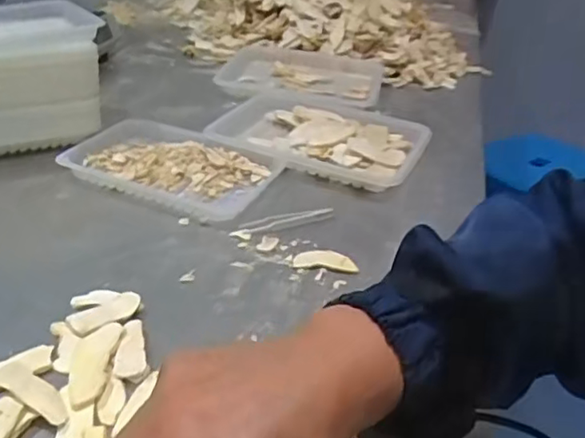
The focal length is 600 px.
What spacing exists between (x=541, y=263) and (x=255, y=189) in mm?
419

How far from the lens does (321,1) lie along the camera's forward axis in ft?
3.769

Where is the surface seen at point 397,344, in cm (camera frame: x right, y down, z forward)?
(5.0, 6.0, 29.4)

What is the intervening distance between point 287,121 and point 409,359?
0.598m

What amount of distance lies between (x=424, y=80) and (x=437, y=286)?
852 mm

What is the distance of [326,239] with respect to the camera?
62.0 centimetres

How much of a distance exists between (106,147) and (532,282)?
57.9 centimetres

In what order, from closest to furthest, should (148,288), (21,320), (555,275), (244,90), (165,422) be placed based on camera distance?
(165,422) < (555,275) < (21,320) < (148,288) < (244,90)

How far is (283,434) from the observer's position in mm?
268

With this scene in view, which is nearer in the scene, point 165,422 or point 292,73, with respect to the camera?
point 165,422

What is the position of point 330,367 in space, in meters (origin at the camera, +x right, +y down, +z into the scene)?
(0.017, 0.069, 0.283)

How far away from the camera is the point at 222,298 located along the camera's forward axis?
0.531 metres

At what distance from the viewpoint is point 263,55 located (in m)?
1.108

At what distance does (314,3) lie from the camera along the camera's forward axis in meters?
1.153

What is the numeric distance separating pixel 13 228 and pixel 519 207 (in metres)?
0.467

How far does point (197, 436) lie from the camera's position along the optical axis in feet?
0.839

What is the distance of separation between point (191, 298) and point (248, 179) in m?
0.225

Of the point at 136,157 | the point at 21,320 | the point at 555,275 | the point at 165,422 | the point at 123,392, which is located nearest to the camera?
the point at 165,422

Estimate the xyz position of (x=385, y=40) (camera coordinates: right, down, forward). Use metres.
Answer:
(0.174, -0.336, 1.132)

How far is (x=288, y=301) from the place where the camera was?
1.768 feet

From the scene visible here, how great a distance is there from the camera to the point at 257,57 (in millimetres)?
1100

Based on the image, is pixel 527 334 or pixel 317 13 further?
pixel 317 13

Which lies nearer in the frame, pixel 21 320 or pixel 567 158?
pixel 21 320
